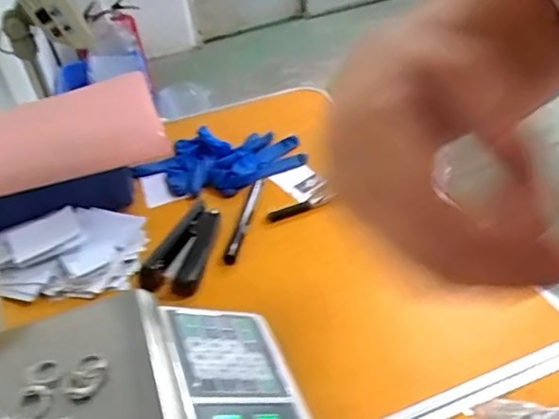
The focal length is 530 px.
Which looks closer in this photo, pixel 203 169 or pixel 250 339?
pixel 250 339

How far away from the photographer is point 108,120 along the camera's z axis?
82.4 cm

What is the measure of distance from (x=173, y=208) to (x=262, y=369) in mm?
320

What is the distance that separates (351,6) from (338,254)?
2290 millimetres

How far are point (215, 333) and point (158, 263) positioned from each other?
15.7cm

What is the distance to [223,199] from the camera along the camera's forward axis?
67.2cm

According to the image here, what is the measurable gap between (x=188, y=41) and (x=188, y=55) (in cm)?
9.0

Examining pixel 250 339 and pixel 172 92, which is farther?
pixel 172 92

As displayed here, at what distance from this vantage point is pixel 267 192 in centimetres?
65.9

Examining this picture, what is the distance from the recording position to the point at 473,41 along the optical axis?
18.1cm

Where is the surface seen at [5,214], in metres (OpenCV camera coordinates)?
(-0.323, 0.006, 0.622)

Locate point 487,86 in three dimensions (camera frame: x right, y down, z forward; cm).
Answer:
(7.0, -4.2, 17.8)

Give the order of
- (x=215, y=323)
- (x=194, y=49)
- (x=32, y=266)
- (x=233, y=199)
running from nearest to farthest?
(x=215, y=323)
(x=32, y=266)
(x=233, y=199)
(x=194, y=49)

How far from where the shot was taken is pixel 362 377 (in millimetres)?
517

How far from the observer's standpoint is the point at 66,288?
56.9 centimetres

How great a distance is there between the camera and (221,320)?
0.45m

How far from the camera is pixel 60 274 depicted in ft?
1.89

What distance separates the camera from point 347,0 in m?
2.53

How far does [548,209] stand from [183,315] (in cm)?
32.9

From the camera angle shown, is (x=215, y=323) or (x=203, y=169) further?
(x=203, y=169)

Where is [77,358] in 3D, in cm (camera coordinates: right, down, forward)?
(-13.9, 10.2, 36.4)

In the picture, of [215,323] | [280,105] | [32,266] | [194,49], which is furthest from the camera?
[194,49]

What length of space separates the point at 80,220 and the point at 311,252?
0.876ft
